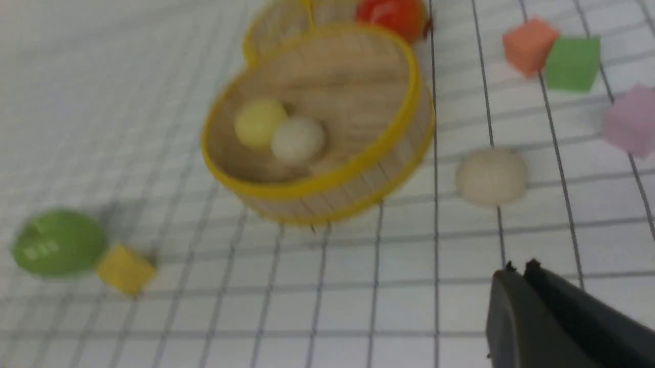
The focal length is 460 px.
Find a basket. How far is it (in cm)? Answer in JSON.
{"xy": [342, 77], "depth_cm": 48.7}
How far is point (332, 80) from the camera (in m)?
0.49
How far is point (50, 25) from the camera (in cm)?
94.5
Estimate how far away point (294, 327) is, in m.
0.37
